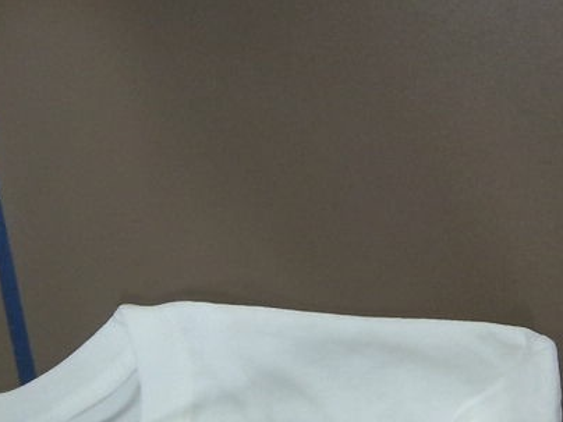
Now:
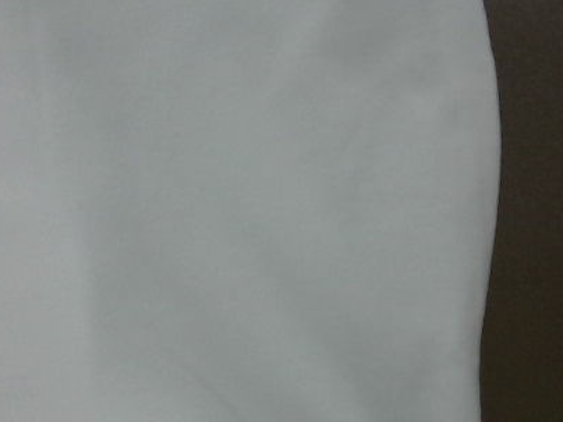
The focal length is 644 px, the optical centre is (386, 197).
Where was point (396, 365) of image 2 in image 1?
out of view
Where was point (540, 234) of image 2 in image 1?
out of view
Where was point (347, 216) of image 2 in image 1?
out of view
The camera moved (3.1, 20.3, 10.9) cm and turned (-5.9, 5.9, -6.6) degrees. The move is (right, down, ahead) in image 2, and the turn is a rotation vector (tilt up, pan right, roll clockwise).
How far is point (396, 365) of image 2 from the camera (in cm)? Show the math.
Match in image 1: out of view, so can't triangulate
Depth by eye ≈ 16.6 cm
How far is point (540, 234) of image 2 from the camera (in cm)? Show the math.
Match in image 1: out of view, so can't triangulate
Depth by eye ≈ 17.7 cm
